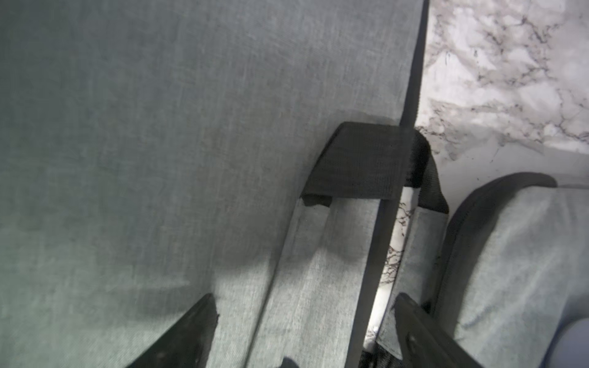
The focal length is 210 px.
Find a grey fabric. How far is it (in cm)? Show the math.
Pixel: (428, 221)
Edges: (395, 278), (425, 286)
Size in pixels = sqrt((425 - 395)**2 + (286 - 278)**2) = 31 px
Physical size ~ 2.1 cm
Depth = focal length * physical size / size in pixels = 210 * 2.1 / 31 = 14.2 cm
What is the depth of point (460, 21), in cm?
13.5
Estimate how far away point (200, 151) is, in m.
0.090
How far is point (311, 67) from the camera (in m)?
0.094
